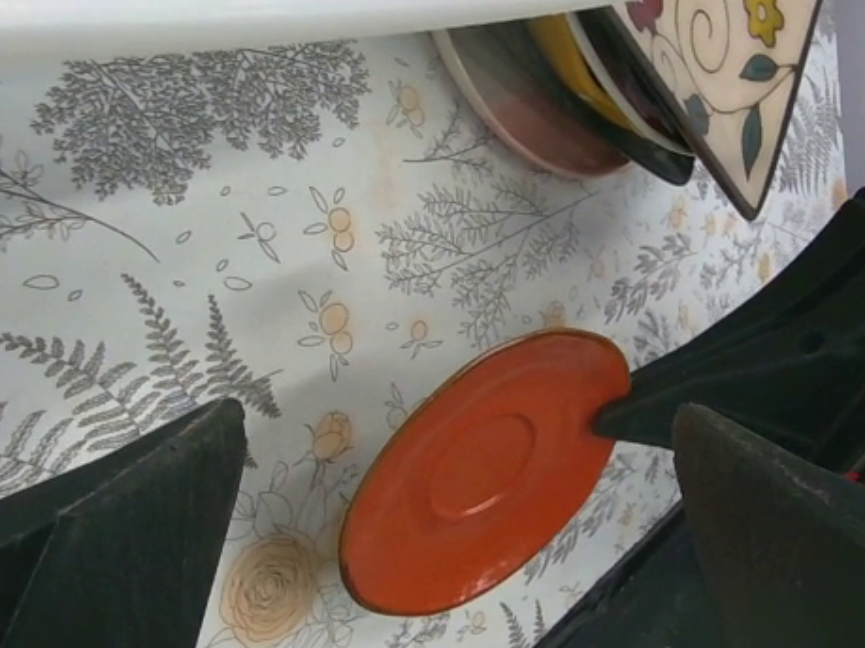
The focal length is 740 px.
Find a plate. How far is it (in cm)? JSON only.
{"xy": [498, 458], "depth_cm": 26.1}
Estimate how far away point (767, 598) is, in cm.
10.3
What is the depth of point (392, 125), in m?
0.29
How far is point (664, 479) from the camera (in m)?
0.46
